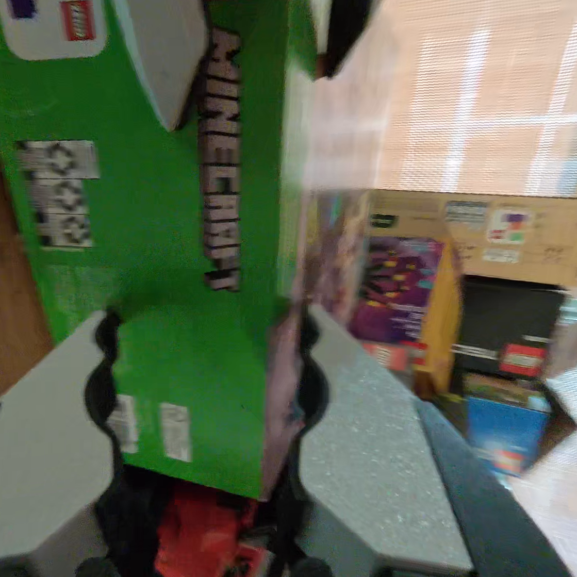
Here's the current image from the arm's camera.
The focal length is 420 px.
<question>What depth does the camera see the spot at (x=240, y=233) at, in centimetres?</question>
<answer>The spot at (x=240, y=233) sits about 12.6 centimetres away.</answer>
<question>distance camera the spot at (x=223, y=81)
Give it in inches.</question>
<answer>About 4.4 inches.</answer>
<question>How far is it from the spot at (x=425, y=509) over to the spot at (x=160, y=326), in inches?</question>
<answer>roughly 3.9 inches</answer>
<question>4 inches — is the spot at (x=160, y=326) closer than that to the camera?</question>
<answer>No.</answer>
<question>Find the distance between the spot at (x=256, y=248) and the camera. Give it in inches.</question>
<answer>About 5.0 inches from the camera.</answer>
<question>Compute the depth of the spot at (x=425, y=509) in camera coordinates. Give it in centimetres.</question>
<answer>I'd estimate 7.0 centimetres.</answer>
